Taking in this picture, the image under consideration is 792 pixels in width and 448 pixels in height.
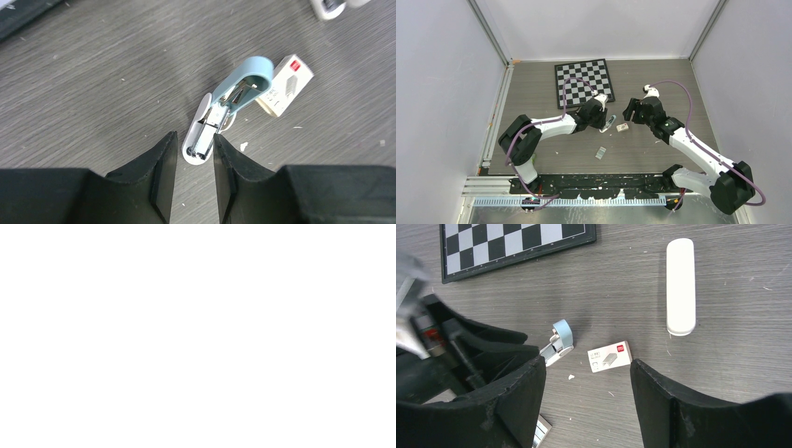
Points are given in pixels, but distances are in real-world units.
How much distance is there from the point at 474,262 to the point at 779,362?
0.458m

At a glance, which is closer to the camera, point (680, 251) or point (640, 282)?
point (680, 251)

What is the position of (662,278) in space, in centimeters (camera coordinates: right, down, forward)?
(9.1, -7.7, 25.8)

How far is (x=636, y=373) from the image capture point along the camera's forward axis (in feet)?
0.420

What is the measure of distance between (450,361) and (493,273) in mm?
243

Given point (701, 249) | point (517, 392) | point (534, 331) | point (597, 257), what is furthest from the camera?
point (534, 331)

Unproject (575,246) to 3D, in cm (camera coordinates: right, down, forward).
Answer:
(-2.3, -13.3, 29.1)

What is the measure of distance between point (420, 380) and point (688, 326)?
250 millimetres

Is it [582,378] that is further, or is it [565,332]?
[582,378]

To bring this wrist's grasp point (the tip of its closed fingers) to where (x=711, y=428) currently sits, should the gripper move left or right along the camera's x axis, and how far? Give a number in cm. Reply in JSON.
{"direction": "right", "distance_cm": 3.4}

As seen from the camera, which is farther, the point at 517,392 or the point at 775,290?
the point at 775,290

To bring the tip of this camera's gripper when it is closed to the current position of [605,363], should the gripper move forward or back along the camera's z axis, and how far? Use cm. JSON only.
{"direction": "forward", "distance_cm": 11.6}

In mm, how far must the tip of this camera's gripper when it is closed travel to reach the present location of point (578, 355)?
150

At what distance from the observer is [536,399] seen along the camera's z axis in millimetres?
122

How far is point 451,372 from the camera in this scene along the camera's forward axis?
17.4 cm

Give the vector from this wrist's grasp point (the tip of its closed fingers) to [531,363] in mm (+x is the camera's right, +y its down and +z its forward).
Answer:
(-35, -2, -21)

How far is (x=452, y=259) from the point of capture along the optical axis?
374mm

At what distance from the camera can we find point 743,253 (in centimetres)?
22.6

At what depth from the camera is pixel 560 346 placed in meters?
0.283

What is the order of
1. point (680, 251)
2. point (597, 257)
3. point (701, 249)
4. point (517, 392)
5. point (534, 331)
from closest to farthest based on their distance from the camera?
point (517, 392), point (680, 251), point (701, 249), point (597, 257), point (534, 331)

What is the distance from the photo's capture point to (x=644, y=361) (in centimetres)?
26.4

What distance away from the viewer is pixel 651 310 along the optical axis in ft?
0.860

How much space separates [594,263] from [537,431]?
270mm

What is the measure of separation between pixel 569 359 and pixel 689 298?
18.1 centimetres

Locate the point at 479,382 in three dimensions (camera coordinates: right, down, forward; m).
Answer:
(-0.107, 0.042, 0.192)

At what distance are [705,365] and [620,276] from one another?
0.512 ft

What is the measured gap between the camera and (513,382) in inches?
3.74
